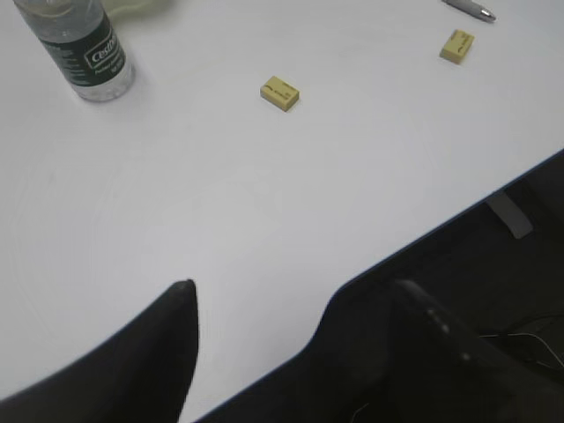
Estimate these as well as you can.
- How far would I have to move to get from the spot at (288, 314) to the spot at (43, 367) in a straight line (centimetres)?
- approx. 17.4 centimetres
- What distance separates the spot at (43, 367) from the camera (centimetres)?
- approx. 30.4 centimetres
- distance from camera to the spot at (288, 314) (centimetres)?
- approx. 31.9 centimetres
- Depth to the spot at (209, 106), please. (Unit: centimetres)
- approx. 40.8 centimetres
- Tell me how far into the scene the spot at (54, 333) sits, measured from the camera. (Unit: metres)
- approx. 0.315 metres
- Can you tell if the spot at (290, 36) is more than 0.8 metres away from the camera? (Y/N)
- N
